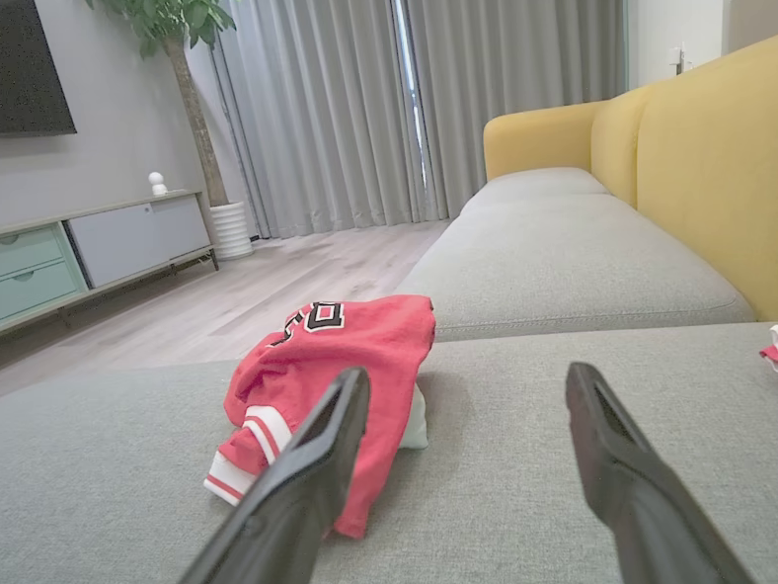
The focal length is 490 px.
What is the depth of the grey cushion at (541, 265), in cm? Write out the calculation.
Real span ≈ 49.7 cm
Edge pixels: (409, 274), (696, 255)
Apparent span = sqrt((696 - 409)^2 + (274 - 255)^2) = 288 px
Depth = focal length * real span / apparent span = 490 * 49.7 / 288 = 84.6 cm
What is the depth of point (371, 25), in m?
3.42
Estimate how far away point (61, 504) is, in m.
0.33
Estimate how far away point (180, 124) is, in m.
3.26
